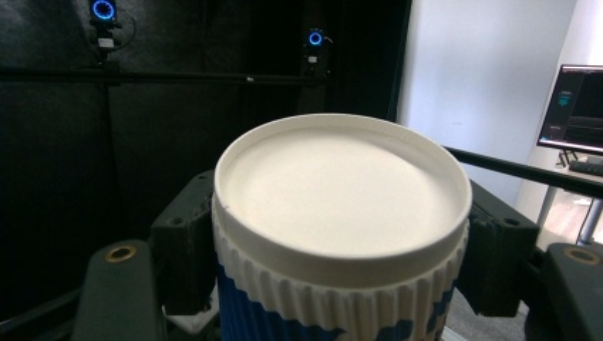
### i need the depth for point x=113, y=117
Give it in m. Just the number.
1.1

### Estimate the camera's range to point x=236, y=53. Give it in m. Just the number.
1.3

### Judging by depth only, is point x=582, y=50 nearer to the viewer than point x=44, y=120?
No.

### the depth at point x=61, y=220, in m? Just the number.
1.1

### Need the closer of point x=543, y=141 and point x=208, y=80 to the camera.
point x=208, y=80

